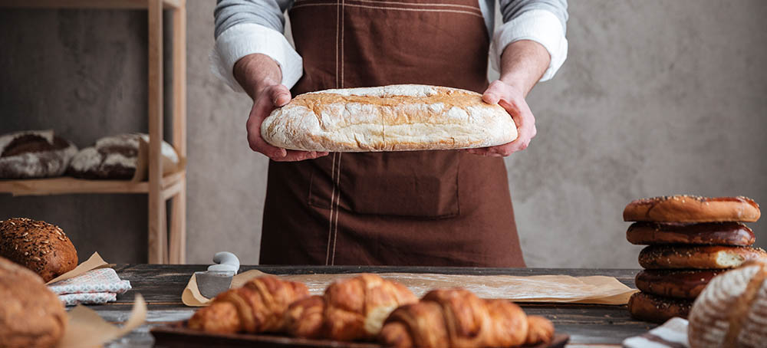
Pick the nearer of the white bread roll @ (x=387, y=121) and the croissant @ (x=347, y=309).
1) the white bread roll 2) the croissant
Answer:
2)
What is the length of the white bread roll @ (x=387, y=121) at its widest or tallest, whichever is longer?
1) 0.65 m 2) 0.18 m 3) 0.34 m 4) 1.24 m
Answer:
3)
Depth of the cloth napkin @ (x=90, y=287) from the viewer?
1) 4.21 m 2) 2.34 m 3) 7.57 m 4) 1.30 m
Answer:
4)
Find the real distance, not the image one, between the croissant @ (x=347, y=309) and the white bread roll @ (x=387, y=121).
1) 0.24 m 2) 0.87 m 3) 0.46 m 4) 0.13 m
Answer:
3)
